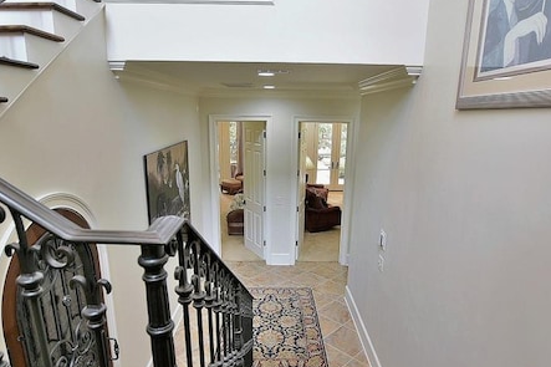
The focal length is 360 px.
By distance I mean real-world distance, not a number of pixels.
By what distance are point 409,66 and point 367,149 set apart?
1.65 meters

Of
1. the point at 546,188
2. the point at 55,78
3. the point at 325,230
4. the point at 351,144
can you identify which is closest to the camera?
the point at 546,188

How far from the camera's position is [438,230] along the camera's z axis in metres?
2.21

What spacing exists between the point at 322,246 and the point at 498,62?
5517mm

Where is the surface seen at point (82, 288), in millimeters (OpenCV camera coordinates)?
(-405, 221, 749)

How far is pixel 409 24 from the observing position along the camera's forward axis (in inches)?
99.1

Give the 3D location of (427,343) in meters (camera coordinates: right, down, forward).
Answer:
(1.01, 1.07, 2.32)

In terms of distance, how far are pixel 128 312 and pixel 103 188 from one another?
109cm

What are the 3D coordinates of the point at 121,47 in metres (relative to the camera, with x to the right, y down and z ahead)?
(-1.05, -0.92, 2.55)

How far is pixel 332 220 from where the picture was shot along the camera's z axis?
25.9 ft

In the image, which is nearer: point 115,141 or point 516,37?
point 516,37

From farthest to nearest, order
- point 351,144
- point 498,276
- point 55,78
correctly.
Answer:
point 351,144
point 55,78
point 498,276

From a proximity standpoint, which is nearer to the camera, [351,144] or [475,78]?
[475,78]

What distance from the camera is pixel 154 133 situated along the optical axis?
3591 millimetres

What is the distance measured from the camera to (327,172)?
11711mm

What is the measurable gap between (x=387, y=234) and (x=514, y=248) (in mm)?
1627

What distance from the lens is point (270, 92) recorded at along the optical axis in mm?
5501

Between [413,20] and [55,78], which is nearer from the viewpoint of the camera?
[55,78]

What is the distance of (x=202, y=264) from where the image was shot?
119 centimetres

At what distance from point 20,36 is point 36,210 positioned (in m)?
1.51

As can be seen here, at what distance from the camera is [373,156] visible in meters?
3.83

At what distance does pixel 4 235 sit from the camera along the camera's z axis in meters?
1.60

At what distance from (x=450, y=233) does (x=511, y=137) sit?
686 millimetres
